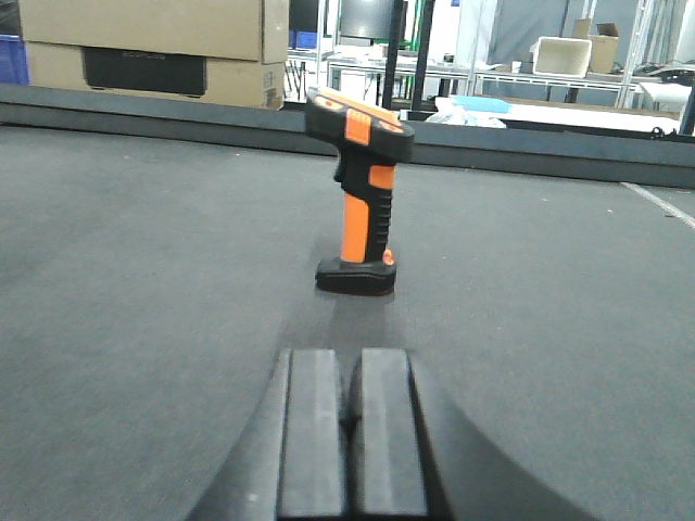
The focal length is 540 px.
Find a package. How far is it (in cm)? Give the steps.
Pixel: (116, 71)
Edges: (152, 95), (156, 53)
Apparent size = sqrt((156 - 152)^2 + (95 - 53)^2) = 42 px
Physical size ≈ 8.3 cm
Distance = focal length * physical size / apparent size = 540 * 8.3 / 42 = 106.7 cm
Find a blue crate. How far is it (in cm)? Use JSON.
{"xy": [13, 51], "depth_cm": 170.9}
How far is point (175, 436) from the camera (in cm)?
33.1
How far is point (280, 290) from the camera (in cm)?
52.5
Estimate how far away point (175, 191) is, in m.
0.79
